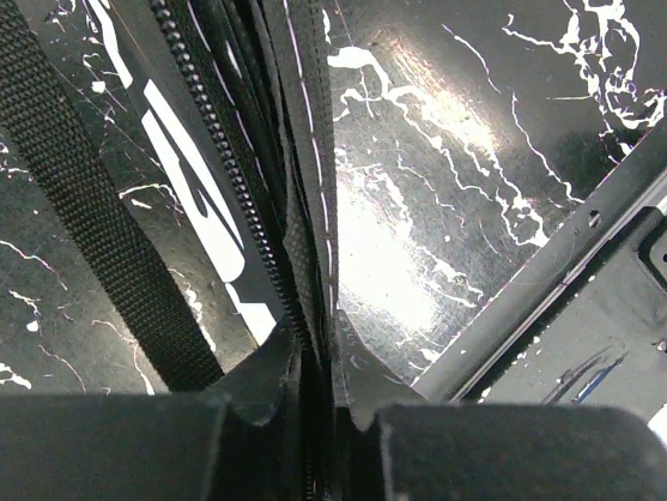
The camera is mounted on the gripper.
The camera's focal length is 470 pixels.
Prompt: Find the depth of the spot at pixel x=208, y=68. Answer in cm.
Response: It's roughly 8.4 centimetres from the lens.

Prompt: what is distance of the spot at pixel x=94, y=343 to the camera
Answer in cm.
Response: Depth: 26.1 centimetres.

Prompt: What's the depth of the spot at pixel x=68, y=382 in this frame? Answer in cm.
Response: The camera is 26.1 centimetres from the spot at pixel x=68, y=382.

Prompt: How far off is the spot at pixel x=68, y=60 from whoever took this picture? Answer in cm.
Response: Approximately 24.0 centimetres.

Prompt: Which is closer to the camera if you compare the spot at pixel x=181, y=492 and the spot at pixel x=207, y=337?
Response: The spot at pixel x=181, y=492 is in front.

